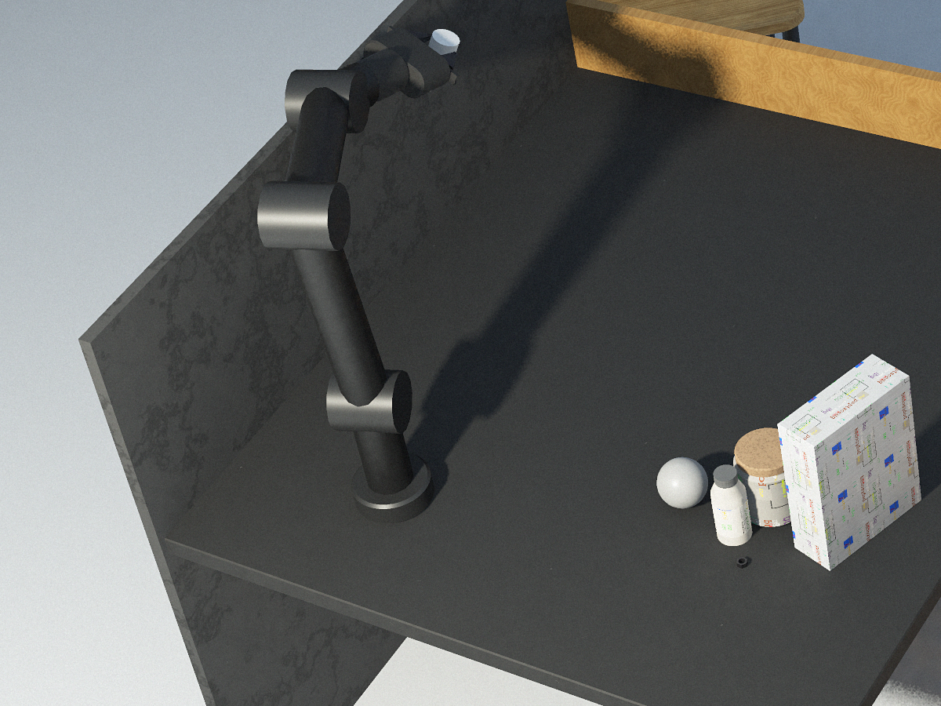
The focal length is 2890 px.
Camera distance of the cylinder near [444, 41], in feet?
The camera is 13.1ft from the cylinder near [444, 41].
depth of the box near [850, 461]
I need it in feet.
11.7ft.
the depth at the bottle near [730, 507], in feet?
About 12.0ft from the camera.
Give an estimate of the distance between the cylinder near [444, 41] and the box near [850, 461]. I need it in feet.
Somewhere around 2.8ft.
Estimate the camera's range to the ball near [682, 482]. I need it in feet.
It's 12.2ft away.
